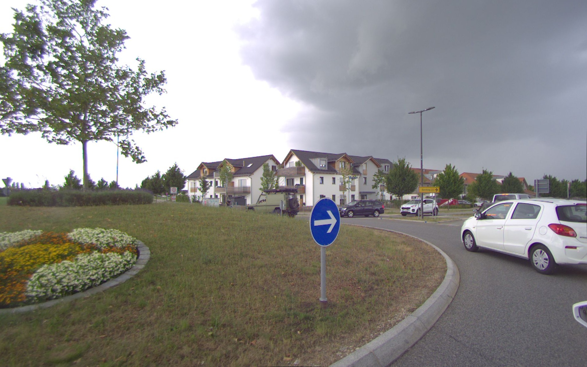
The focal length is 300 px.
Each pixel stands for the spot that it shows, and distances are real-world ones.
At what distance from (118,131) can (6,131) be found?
144 inches

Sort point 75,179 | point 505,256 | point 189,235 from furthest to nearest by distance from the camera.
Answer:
1. point 75,179
2. point 505,256
3. point 189,235

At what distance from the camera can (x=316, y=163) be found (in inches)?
1983

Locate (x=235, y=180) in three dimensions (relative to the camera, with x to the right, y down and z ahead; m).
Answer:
(-11.65, -1.02, 58.70)

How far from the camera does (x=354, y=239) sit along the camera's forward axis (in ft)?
27.2

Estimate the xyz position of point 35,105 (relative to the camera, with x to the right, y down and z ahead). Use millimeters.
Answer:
(-7691, -2278, 8901)

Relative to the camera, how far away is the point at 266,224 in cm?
816

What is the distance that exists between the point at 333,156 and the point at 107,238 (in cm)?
4879

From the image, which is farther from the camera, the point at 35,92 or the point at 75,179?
the point at 75,179

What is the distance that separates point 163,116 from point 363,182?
4789cm

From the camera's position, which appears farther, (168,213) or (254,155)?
(254,155)

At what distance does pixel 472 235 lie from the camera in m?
8.34

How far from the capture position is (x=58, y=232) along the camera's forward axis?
5.16 metres

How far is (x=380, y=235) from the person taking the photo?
1052cm

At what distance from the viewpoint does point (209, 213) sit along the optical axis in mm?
8843

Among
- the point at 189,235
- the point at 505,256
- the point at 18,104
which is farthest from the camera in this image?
the point at 18,104

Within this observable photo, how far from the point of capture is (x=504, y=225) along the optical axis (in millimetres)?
6978

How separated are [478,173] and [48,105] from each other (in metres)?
60.3

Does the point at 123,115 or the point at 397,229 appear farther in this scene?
the point at 397,229

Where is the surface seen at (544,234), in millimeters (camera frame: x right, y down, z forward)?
(4898, 916, 5941)

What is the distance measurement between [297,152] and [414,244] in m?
44.4

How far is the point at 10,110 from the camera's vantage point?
9.43 metres

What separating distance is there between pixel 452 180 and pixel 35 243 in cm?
5004
